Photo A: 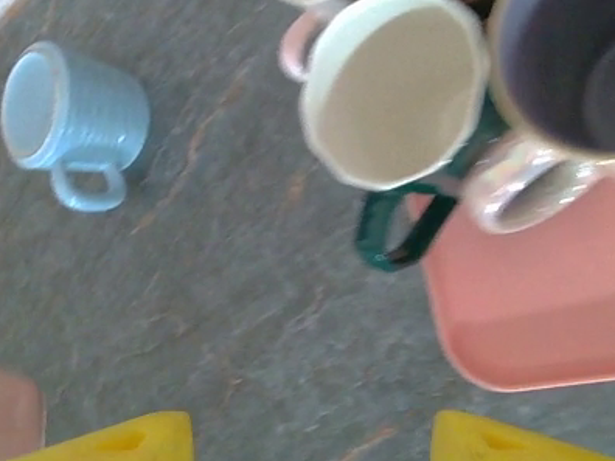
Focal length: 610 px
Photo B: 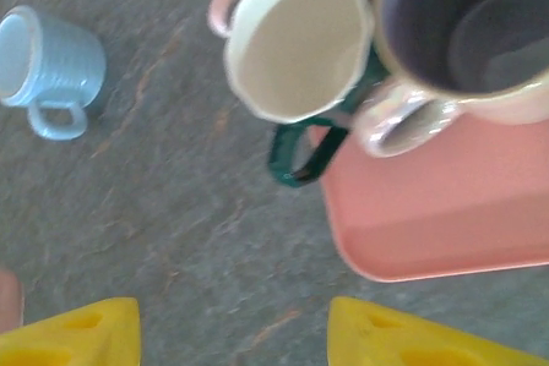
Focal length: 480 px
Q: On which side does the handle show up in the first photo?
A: right
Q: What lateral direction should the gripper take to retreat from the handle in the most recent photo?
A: left
